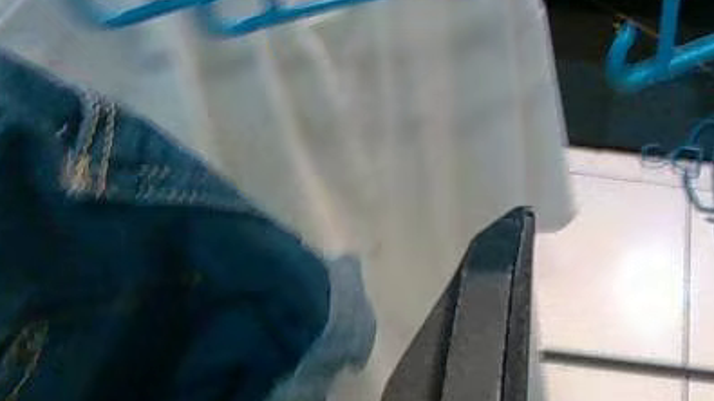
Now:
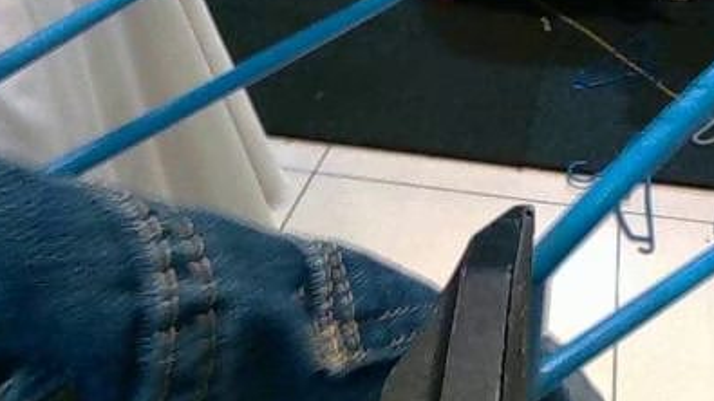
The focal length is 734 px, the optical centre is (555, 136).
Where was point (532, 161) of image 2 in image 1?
[610, 144]
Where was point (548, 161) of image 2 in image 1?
[624, 144]
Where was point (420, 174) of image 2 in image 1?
hidden
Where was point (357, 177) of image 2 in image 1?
hidden
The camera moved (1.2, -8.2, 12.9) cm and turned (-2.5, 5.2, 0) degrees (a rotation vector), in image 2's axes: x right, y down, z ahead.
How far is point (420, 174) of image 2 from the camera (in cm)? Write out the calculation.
Same point in image 1: hidden, so can't triangulate
Estimated depth ≈ 115.4 cm
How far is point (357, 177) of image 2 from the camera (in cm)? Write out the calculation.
Same point in image 1: hidden, so can't triangulate
Estimated depth ≈ 113.3 cm
